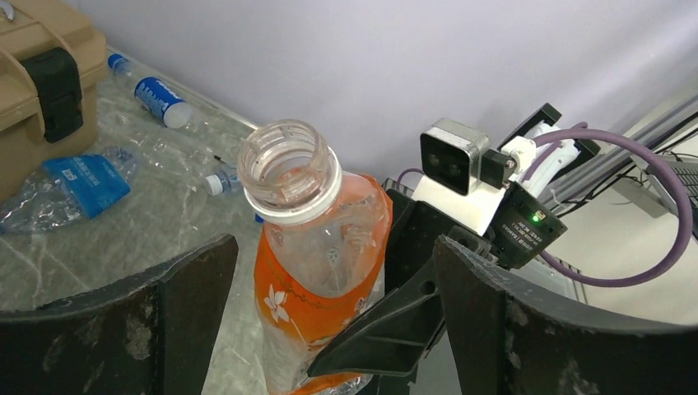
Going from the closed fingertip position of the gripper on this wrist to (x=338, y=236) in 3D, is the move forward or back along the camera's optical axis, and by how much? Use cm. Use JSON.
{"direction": "back", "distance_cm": 2.9}

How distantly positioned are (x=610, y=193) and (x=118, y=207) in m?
0.960

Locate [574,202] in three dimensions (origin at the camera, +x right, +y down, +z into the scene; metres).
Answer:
(0.446, 0.006, 0.694)

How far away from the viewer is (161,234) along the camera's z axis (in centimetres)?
51.4

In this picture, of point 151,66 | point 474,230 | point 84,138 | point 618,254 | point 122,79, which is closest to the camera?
point 474,230

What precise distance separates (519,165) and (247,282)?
421 millimetres

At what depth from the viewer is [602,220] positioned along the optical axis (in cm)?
84.0

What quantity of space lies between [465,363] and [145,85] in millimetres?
668

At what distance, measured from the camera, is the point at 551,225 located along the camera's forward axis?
267mm

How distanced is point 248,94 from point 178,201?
0.290 metres

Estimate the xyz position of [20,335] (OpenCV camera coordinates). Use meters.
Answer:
(-0.048, 0.020, 0.052)

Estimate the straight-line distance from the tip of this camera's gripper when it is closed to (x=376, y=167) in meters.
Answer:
0.649

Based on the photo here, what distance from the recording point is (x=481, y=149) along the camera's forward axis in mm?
223

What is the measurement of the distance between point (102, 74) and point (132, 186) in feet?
0.557

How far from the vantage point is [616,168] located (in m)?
0.628

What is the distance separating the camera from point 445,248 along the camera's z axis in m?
0.130

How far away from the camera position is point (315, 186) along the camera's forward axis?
0.360 feet

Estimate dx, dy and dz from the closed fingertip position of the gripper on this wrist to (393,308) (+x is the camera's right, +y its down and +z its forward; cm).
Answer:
(3.1, 4.3, 5.0)

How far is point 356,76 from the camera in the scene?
65.0cm

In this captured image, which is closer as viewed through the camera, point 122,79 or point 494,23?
point 494,23

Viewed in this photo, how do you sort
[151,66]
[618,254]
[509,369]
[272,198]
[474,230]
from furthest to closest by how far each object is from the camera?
[618,254] → [151,66] → [474,230] → [272,198] → [509,369]

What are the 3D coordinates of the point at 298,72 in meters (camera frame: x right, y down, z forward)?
(-0.094, -0.241, 0.673)

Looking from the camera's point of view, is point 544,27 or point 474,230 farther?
point 544,27

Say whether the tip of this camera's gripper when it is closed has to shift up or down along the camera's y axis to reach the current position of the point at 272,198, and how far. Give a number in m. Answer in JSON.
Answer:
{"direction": "up", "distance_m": 0.018}

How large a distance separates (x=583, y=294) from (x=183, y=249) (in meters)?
0.910

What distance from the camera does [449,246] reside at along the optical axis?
12.7 cm

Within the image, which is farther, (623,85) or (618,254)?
(618,254)
